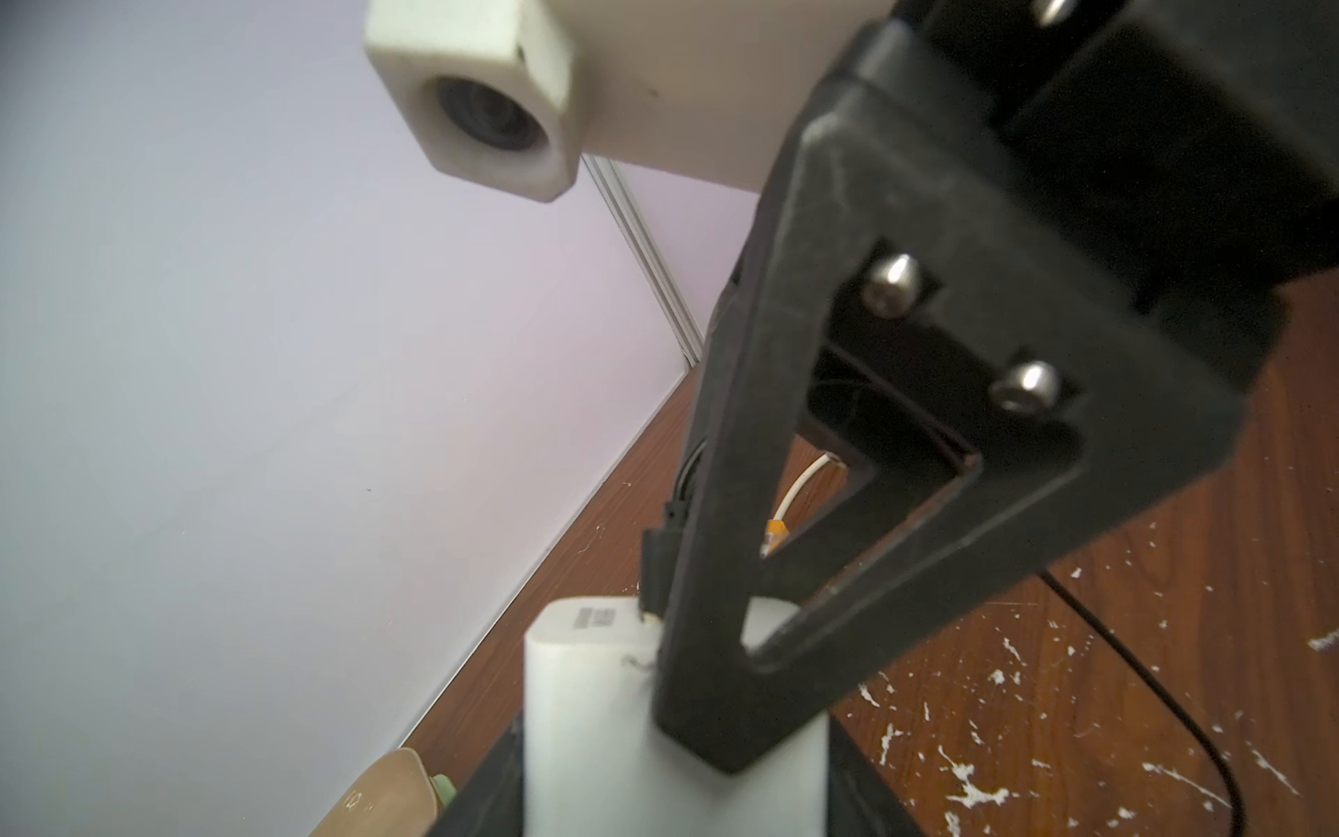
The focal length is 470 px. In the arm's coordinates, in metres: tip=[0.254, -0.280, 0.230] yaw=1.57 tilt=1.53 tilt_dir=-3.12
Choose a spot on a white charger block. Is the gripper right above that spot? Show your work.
White charger block: pixel (600, 718)
Spot straight below the gripper: (671, 721)
Gap right in the picture ≈ 0.006 m, ignoring height (the point only appears left of the landing spot because of the viewpoint)
Gap up in the picture ≈ -0.018 m
Picture right, in the arm's axes = (cos(yaw), sin(yaw)) = (cos(1.57), sin(1.57)) = (0.001, 1.000)
Picture up, in the arm's axes = (-sin(yaw), cos(yaw)) = (-1.000, 0.001)
Move = gap right × picture right + gap up × picture up = 0.006 × (0.001, 1.000) + (-0.018) × (-1.000, 0.001) = (0.018, 0.006) m
New position = tip + move = (0.254, -0.280) + (0.018, 0.006) = (0.272, -0.274) m
Distance to move = √(0.018² + 0.006²) = 0.019 m
Lined up (within 0.02 m)? 0.019 < 0.02, so yes
